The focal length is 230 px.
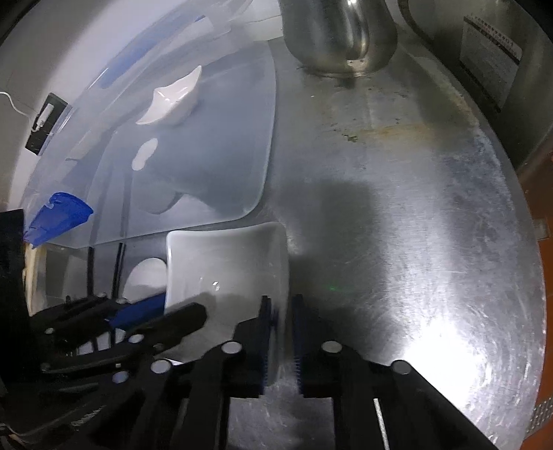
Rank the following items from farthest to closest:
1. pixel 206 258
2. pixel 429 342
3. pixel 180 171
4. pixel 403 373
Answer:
pixel 180 171 → pixel 206 258 → pixel 429 342 → pixel 403 373

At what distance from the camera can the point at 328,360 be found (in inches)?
2.76

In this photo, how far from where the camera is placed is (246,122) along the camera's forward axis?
196mm

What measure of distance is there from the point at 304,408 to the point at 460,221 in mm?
161

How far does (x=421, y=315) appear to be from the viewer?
0.355 feet

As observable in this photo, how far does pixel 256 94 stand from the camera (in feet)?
0.676

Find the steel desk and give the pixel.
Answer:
(410,225)

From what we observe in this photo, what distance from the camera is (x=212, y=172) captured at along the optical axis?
0.622ft

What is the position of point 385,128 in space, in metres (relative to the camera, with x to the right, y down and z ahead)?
(0.083, -0.075, 0.151)

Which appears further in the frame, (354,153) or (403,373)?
(354,153)

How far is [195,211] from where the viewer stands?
18.4cm

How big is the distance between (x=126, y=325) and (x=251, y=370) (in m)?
0.089

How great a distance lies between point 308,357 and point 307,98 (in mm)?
201

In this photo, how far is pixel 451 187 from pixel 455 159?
0.084 feet

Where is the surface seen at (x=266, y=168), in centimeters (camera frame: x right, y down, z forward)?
(-0.8, -4.5, 17.6)

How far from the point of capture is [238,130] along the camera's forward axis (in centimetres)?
19.6

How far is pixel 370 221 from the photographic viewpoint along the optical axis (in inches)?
5.39
